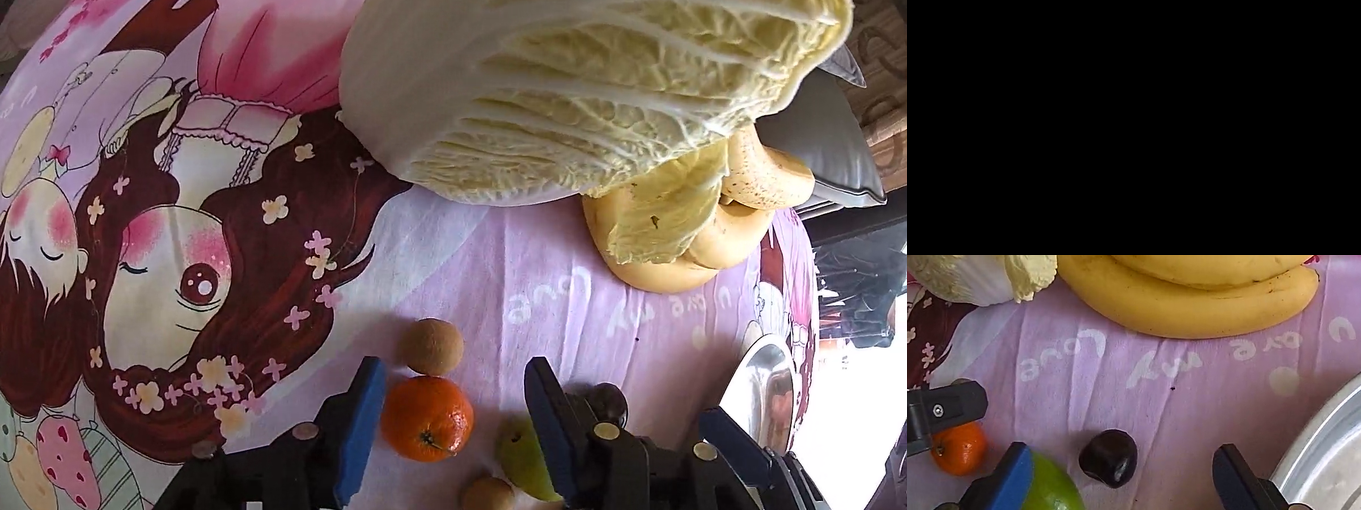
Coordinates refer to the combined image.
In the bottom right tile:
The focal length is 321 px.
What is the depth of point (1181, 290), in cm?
17.0
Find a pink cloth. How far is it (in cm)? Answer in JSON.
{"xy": [1167, 370], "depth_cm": 18.4}
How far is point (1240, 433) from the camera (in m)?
0.16
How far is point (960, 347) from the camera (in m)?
0.21
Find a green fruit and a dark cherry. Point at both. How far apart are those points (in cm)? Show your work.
Green fruit: pixel (1052, 506), depth: about 14.6 cm
Dark cherry: pixel (1107, 459), depth: about 15.5 cm
Gap across the image: about 3.6 cm
Depth gap = 15.5 - 14.6 = 0.9 cm
Total distance = sqrt(gap across the image^2 + depth gap^2) = sqrt(3.6^2 + 0.9^2) = 3.7 cm
